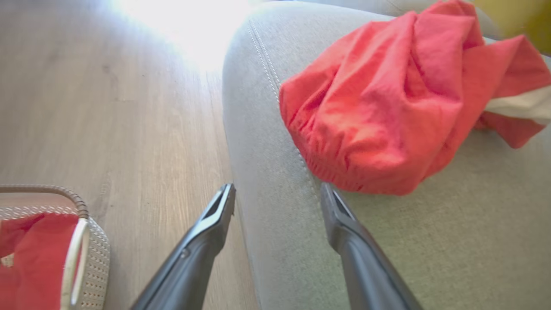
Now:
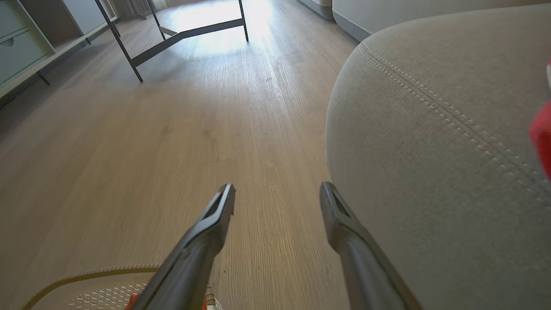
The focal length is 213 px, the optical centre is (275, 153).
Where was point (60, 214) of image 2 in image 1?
out of view
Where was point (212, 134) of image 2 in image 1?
[113, 70]
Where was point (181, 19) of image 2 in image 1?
out of view
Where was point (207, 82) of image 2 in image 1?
[115, 9]
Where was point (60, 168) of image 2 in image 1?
out of view
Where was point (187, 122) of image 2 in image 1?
[83, 51]
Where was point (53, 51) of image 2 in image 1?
out of view
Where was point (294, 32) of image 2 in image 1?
out of view
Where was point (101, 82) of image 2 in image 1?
out of view
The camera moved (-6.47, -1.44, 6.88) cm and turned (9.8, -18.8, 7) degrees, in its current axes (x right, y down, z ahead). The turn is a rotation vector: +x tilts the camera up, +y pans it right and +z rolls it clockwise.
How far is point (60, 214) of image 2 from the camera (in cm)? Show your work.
Same point in image 1: out of view, so can't triangulate
Estimated depth ≈ 58.0 cm
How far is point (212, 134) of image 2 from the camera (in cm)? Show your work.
Same point in image 1: (113, 70)
Lens distortion: small
Corrected for the turn = (113, 70) rotated by (-9.8, 18.8, -7) degrees = (203, 132)
Parallax in x = 203 − 212 = -9 px, too small to triangulate
Estimated depth ≈ 73.7 cm
